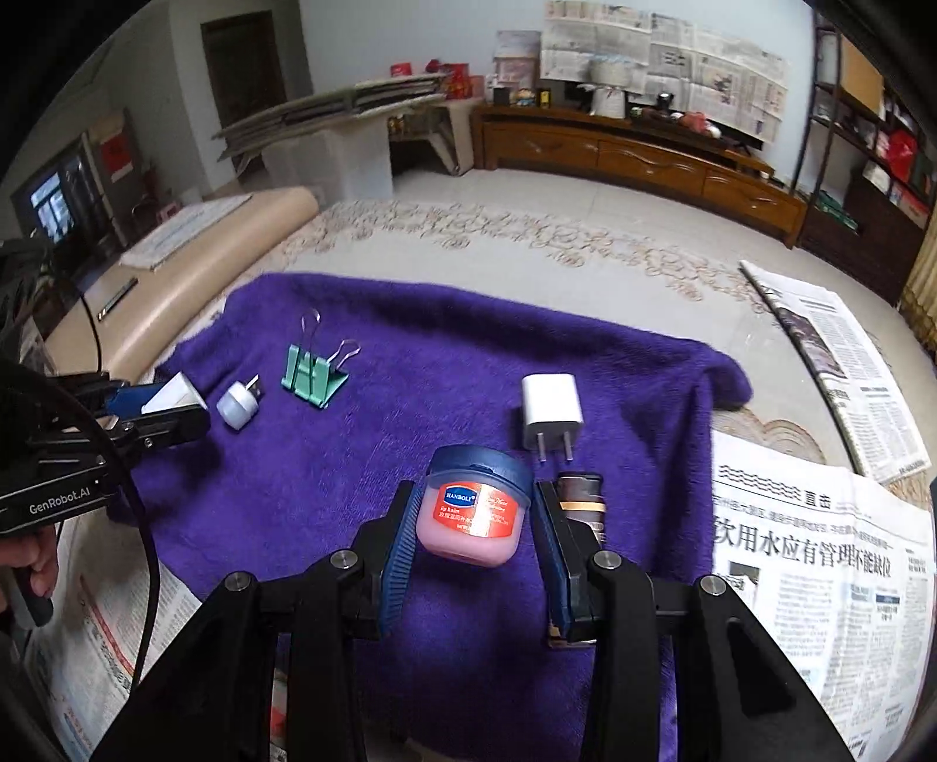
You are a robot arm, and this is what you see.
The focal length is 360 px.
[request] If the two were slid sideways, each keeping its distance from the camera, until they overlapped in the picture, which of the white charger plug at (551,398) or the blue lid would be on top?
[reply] the blue lid
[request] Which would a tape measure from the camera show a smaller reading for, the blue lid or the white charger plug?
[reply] the blue lid
